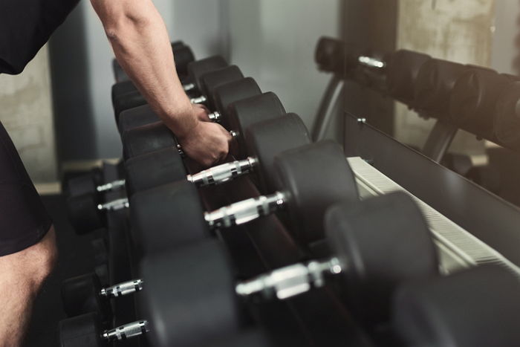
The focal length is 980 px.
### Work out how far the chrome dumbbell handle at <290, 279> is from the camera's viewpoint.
1.30 m.

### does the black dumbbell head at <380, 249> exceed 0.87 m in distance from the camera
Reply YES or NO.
YES.

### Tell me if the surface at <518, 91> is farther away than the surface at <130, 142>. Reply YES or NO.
NO.

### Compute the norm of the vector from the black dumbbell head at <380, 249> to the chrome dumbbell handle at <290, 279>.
0.13 m.

